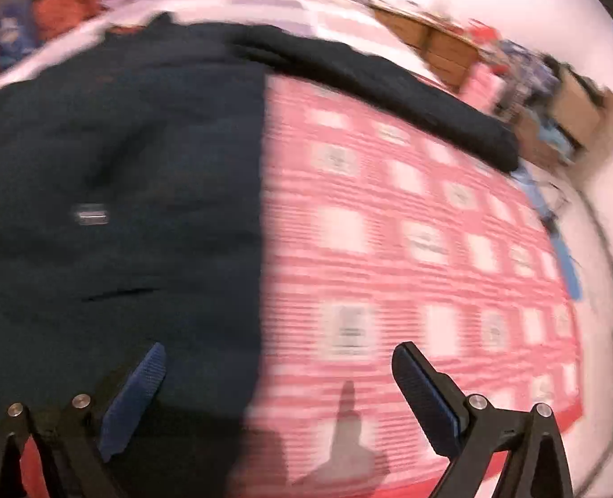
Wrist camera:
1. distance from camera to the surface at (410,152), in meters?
Approximately 0.27 meters.
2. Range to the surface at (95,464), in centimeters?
Close to 3 centimeters.
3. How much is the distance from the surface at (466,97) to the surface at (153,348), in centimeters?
approx 239 centimeters
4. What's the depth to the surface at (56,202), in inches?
Somewhere near 5 inches.
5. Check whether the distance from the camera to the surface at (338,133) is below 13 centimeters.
no
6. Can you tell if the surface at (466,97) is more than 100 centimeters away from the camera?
yes
